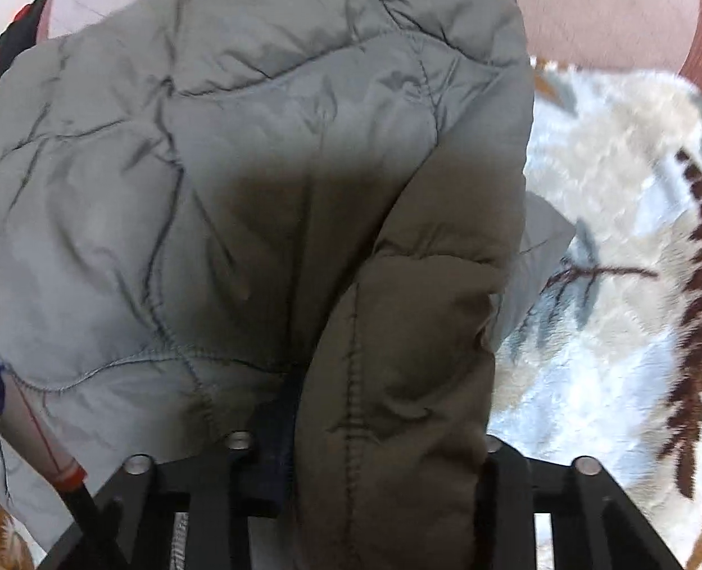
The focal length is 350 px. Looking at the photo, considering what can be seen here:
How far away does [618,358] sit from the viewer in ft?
0.41

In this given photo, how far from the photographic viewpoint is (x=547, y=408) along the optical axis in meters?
0.13

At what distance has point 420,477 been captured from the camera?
6.6cm

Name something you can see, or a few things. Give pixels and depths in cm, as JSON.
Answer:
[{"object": "blanket", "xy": [646, 258], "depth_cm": 13.3}]

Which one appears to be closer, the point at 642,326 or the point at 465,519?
the point at 465,519

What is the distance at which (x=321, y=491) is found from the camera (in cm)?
6.9

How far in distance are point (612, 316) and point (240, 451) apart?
16.6 cm

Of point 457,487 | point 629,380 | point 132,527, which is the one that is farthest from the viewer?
point 629,380

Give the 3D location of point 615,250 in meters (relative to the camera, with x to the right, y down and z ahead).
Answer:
(0.137, -0.018, 0.140)

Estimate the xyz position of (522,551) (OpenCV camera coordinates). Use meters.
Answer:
(0.028, 0.045, 0.039)

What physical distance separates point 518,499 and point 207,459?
0.07 meters

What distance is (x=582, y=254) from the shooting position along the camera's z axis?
0.472ft

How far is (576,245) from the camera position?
0.15 m

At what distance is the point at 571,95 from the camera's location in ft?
0.59

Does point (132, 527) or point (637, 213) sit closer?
point (132, 527)

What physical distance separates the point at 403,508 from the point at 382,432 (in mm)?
19

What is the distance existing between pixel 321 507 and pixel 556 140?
0.22m

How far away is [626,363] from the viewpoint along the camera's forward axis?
0.403ft
